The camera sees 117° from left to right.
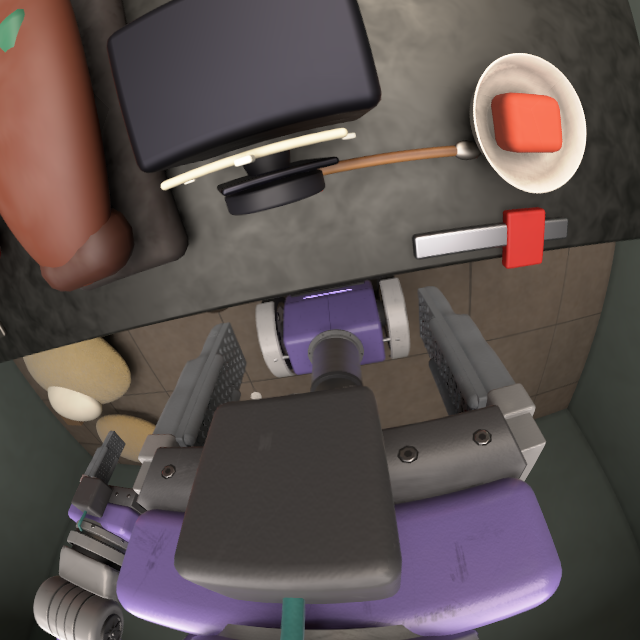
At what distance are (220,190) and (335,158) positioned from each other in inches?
4.17

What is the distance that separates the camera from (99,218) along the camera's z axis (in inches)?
11.86

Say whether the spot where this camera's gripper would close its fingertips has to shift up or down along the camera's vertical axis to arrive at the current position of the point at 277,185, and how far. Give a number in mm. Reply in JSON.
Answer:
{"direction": "up", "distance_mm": 121}

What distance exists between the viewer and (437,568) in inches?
1.55

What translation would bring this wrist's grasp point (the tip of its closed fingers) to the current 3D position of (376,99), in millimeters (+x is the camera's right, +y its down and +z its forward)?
(44, -188, 55)

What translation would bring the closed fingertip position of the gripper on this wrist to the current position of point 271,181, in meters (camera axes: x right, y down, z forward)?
(-0.045, -0.123, 0.090)

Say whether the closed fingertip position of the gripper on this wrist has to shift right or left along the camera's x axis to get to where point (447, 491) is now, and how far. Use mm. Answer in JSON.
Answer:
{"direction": "right", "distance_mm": 23}

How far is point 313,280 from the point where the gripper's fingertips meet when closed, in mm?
348

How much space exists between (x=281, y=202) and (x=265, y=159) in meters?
0.05

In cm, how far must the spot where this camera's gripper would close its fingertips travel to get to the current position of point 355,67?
21.4

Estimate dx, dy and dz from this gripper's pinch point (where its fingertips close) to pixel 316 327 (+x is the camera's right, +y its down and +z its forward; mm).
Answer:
(-15, 22, 923)

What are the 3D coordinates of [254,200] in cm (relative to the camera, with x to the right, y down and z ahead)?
(-5.8, -10.6, 25.9)

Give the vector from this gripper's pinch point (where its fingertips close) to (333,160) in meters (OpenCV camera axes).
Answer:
(0.009, -0.147, 0.097)

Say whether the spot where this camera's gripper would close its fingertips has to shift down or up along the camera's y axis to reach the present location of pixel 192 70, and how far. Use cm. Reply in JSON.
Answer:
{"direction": "up", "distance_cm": 21.8}

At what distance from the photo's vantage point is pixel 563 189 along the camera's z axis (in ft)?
1.27

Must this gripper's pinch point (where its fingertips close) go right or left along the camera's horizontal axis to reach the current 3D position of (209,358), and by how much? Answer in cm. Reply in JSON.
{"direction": "left", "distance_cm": 5.2}

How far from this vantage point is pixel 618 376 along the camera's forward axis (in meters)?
1.26

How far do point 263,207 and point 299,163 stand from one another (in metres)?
0.06

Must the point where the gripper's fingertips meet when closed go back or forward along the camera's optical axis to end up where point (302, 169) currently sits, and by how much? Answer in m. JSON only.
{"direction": "forward", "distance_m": 0.092}

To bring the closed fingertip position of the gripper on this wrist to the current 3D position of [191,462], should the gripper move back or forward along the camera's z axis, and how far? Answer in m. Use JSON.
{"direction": "back", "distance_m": 0.087}
